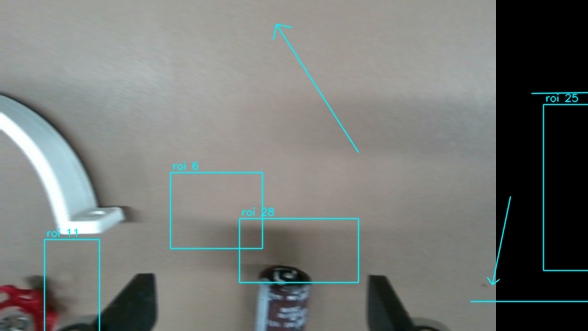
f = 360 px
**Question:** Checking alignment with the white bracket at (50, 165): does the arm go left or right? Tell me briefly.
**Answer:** Left, no doubt.

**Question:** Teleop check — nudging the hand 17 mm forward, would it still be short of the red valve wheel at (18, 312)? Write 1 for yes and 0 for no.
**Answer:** 1

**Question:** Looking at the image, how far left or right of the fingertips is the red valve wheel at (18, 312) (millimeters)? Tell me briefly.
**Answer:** Something like 146 mm left.

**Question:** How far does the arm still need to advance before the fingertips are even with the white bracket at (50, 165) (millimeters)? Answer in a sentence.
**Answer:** I'd say 34 mm.

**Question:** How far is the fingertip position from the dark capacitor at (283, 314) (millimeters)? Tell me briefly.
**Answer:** Looks like 41 mm.

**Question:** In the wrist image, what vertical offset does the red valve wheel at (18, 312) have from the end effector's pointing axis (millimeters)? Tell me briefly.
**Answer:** About 32 mm down.

